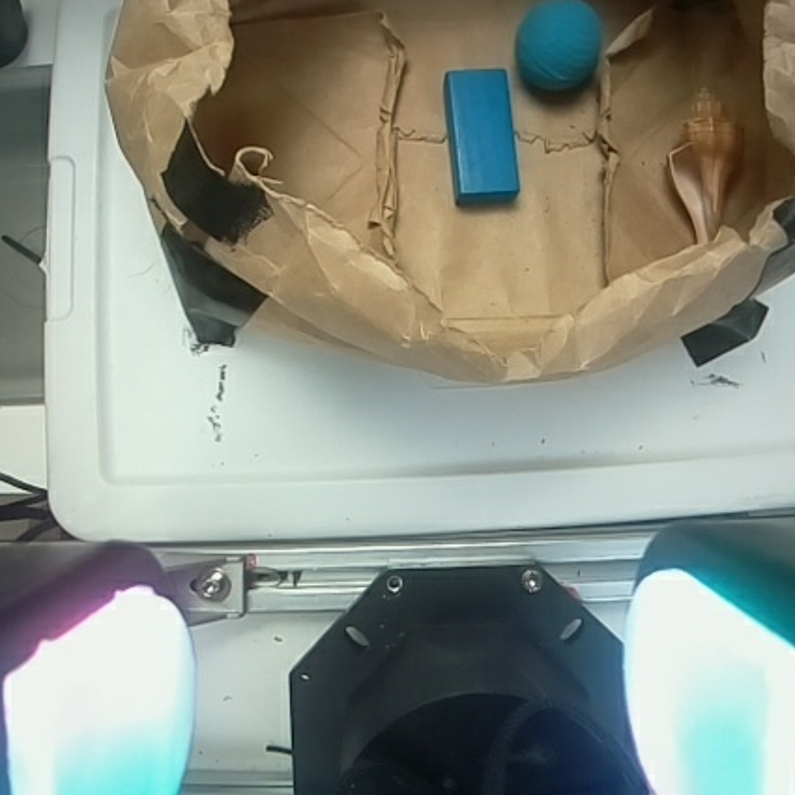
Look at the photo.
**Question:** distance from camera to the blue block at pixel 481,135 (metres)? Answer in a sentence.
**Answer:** Looking through the camera, the blue block at pixel 481,135 is about 0.290 m away.

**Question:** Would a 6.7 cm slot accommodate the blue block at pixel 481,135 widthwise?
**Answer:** yep

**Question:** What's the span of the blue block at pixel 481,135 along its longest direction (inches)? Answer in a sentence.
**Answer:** The maximum extent of the blue block at pixel 481,135 is roughly 2.6 in.

